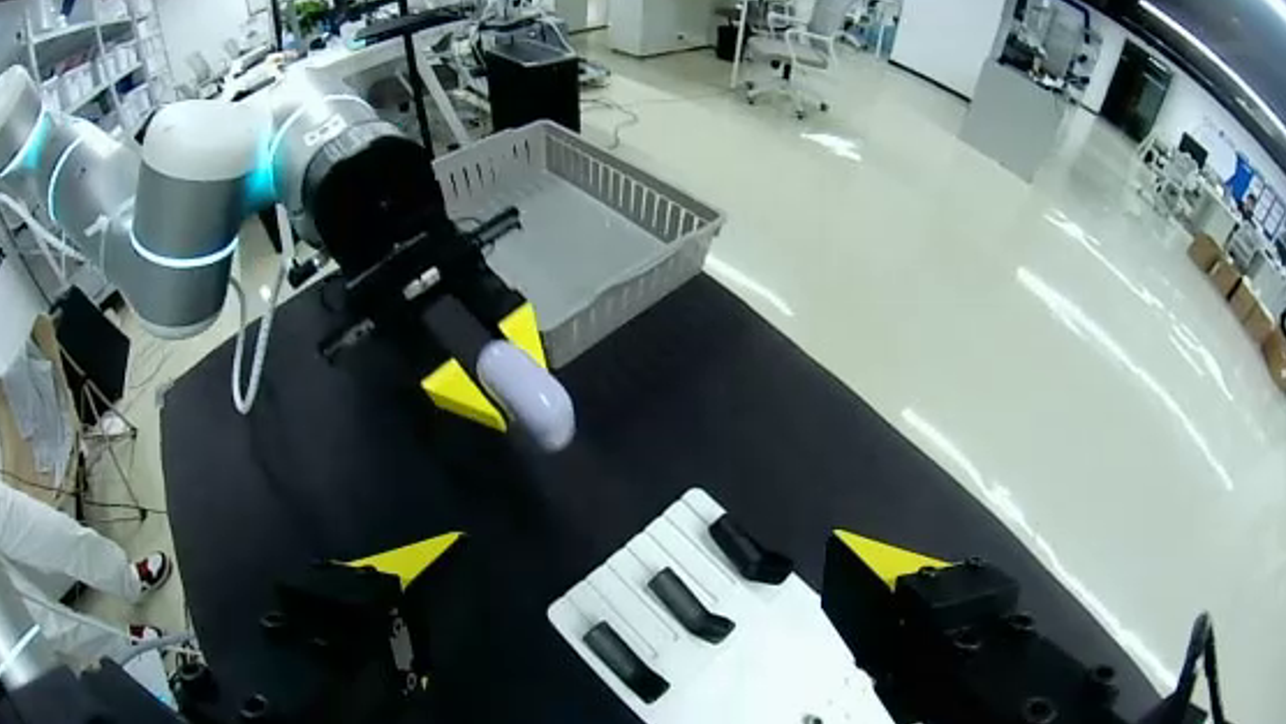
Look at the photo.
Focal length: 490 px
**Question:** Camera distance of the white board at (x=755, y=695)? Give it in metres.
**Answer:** Around 0.285 metres

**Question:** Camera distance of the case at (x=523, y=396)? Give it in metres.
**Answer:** Around 0.195 metres

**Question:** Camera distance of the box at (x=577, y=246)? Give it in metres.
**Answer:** Around 0.561 metres

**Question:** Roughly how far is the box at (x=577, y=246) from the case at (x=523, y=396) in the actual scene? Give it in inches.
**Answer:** Around 15.8 inches

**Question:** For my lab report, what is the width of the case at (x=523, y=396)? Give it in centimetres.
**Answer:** Around 2.6 centimetres

